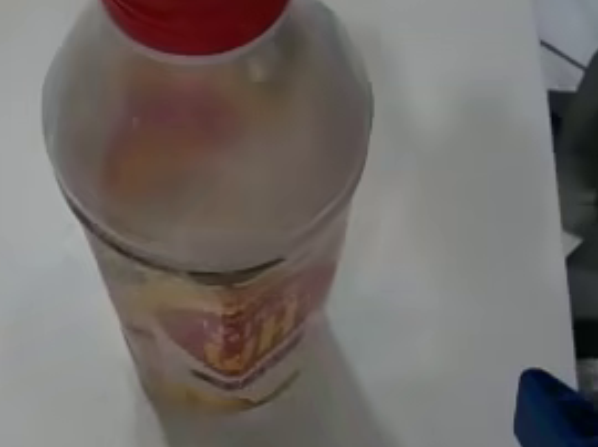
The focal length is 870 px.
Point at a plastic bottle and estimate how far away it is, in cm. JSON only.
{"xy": [213, 144], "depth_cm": 15.1}
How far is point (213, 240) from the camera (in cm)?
16.3
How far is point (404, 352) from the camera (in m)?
0.297
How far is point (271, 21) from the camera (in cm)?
13.9
